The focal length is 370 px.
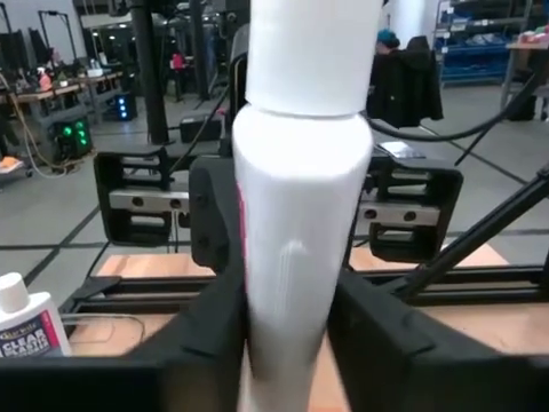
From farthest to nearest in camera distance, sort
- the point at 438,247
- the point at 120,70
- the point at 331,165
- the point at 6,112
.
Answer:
the point at 120,70 > the point at 6,112 > the point at 438,247 > the point at 331,165

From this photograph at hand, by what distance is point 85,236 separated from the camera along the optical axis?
260.1cm

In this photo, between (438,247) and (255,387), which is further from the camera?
(438,247)

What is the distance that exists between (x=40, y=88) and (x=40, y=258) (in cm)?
246.5

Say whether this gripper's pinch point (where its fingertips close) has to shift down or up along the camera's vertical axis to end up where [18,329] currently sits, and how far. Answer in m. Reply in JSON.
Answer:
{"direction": "down", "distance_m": 0.098}

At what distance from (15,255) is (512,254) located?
3157mm

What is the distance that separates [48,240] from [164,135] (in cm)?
211.6

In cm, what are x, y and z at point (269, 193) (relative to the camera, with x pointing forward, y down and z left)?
(6.6, -0.2, 0.1)

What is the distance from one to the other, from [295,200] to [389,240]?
154mm

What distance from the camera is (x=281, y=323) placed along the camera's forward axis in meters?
0.082

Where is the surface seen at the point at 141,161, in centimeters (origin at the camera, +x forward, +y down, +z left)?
(18.2, -2.2, 6.7)

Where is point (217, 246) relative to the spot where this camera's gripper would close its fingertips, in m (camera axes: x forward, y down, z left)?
(0.059, -0.002, 0.028)

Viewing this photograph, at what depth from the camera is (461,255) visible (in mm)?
540

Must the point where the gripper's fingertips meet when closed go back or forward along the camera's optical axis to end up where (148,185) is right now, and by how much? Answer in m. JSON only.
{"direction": "forward", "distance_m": 0.079}

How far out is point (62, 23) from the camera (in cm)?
437.2

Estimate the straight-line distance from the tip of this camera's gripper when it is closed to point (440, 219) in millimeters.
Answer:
112

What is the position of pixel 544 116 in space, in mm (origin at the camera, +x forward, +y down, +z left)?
(4854, -1120, -3362)

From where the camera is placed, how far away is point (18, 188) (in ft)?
11.474

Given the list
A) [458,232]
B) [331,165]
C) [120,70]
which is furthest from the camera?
[120,70]

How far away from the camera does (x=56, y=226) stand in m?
2.741

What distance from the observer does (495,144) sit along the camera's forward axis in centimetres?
416.8

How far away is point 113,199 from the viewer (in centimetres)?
18.5

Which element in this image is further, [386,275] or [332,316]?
[386,275]

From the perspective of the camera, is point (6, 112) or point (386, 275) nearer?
point (386, 275)

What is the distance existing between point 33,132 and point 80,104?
2.534ft

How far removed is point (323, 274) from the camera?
7.7 cm
